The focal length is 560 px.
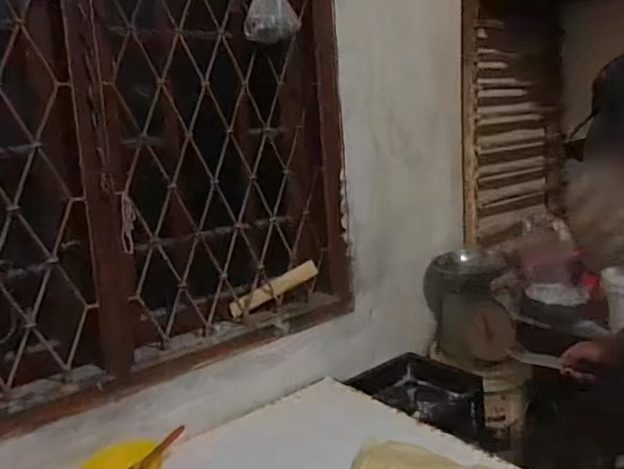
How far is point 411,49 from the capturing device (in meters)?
1.63

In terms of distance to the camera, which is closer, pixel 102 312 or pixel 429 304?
pixel 102 312

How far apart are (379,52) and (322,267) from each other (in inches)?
24.94

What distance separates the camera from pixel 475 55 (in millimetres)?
1835

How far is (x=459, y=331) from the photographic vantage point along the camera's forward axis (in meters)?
1.75

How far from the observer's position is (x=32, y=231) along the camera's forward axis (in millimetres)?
1124

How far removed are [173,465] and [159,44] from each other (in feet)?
3.00

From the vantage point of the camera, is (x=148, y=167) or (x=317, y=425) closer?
(x=148, y=167)

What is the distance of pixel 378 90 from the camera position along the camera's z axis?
5.144ft

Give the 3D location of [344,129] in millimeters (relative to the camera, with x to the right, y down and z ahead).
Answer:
(91, -291, 1528)

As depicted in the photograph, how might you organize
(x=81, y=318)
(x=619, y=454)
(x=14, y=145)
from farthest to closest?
(x=619, y=454) → (x=81, y=318) → (x=14, y=145)

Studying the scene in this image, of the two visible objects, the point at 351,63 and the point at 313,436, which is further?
the point at 351,63

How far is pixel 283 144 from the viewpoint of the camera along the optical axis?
1.46 meters

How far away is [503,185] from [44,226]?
5.194 feet

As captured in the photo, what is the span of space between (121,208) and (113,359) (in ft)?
1.09

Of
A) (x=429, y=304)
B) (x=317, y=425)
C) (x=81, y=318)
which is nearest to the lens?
(x=81, y=318)

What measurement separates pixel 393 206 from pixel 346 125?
30.4 centimetres

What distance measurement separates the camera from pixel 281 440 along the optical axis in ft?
4.30

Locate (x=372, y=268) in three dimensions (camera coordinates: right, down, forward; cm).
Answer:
(17.9, 9.9, 164.8)

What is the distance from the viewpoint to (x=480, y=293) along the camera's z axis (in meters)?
1.73

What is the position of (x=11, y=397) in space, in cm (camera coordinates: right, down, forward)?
(-58.8, 31.8, 112.6)

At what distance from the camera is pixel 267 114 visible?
1424mm

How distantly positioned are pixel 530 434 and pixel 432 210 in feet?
2.41
